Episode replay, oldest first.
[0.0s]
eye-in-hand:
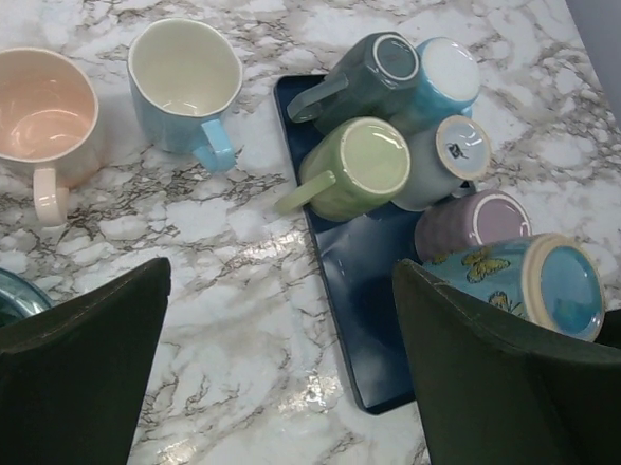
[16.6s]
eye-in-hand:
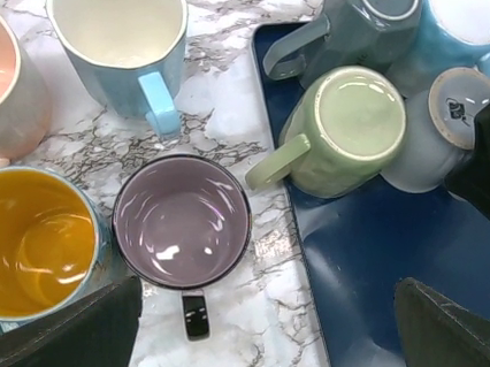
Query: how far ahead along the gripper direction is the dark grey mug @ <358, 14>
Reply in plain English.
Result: 24.1 centimeters forward.
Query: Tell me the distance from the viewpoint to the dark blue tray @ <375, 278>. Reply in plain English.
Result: Roughly 40.2 centimeters from the viewpoint.
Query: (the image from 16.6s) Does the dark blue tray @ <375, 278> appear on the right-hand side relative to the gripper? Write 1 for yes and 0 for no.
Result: 1
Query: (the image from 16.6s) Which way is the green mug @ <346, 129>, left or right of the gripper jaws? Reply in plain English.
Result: Pretty sure it's right.
